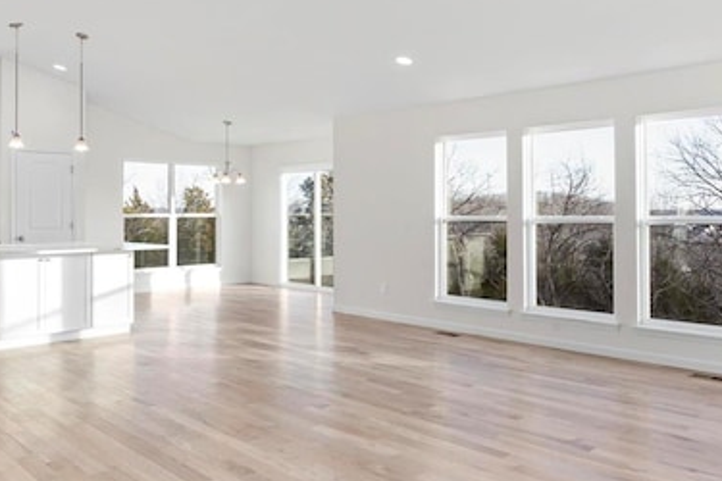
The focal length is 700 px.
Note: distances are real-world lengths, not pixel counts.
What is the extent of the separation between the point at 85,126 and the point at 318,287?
4173 mm

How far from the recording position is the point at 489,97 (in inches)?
274

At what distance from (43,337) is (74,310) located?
0.36m

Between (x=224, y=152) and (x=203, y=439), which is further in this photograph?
(x=224, y=152)

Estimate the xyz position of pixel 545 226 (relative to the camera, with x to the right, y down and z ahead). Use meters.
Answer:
(1.75, -0.15, 6.74)

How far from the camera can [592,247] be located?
639 cm

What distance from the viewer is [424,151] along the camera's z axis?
761 cm

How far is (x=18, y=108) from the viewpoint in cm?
805

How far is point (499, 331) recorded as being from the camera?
6977 millimetres

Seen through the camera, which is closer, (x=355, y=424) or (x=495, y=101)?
(x=355, y=424)

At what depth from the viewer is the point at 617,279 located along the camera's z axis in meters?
6.15

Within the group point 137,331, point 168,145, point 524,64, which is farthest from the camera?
point 168,145

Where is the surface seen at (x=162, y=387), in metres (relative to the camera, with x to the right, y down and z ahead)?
(-1.39, 1.02, 4.89)

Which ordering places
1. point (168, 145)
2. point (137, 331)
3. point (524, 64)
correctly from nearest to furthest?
1. point (524, 64)
2. point (137, 331)
3. point (168, 145)

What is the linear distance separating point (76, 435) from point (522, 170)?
15.1 ft

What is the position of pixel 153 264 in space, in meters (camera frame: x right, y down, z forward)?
(-3.26, 0.37, 10.87)

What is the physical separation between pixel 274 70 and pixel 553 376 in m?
4.10

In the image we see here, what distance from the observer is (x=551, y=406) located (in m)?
4.57

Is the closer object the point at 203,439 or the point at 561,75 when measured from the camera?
the point at 203,439

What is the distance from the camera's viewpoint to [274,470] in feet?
11.1

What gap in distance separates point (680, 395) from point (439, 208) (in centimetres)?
327

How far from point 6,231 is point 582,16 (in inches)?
262

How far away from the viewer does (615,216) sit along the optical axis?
6.13 meters
